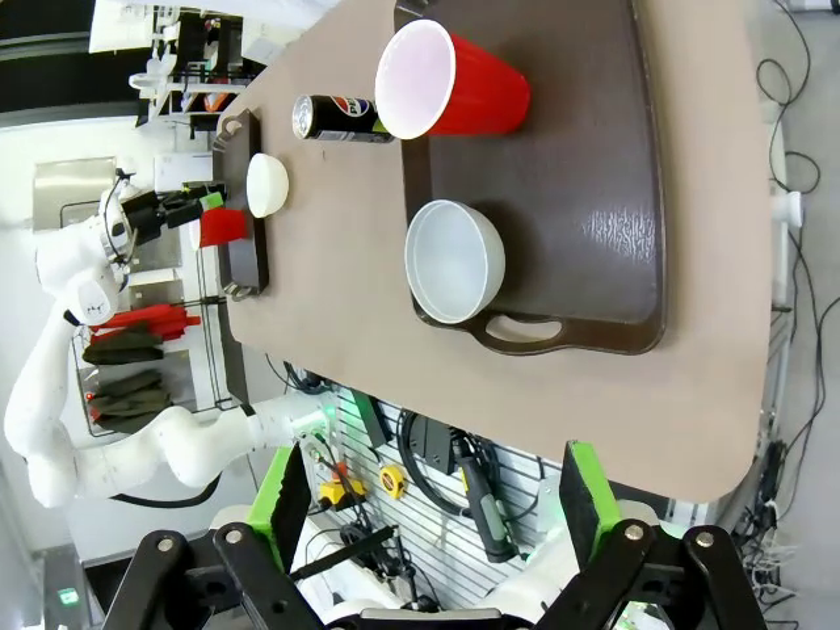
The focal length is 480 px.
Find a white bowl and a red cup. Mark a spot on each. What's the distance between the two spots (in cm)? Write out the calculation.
White bowl: at (453, 246), depth ≈ 47.6 cm
Red cup: at (453, 75), depth ≈ 30.0 cm
Difference across the image ≈ 9.4 cm
Depth difference = 47.6 − 30.0 = 17.6 cm
Total distance = √(difference across the image² + depth difference²) = √(9.4² + 17.6²) = 20.0 cm
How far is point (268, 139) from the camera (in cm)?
83.2
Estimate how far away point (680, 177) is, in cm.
30.1
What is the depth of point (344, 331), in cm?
70.6
